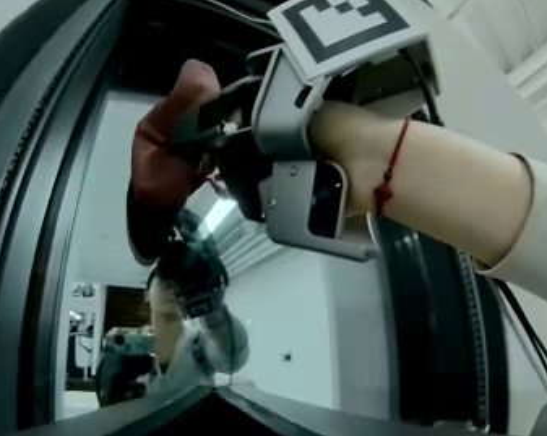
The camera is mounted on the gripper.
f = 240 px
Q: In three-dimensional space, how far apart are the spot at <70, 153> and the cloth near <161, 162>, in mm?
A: 148 mm.
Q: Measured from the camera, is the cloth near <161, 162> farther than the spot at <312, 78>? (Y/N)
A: Y.
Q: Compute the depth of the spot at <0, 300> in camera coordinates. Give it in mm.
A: 84 mm.
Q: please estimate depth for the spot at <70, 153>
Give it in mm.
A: 225 mm.
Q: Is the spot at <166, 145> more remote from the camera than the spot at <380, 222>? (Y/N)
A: N.
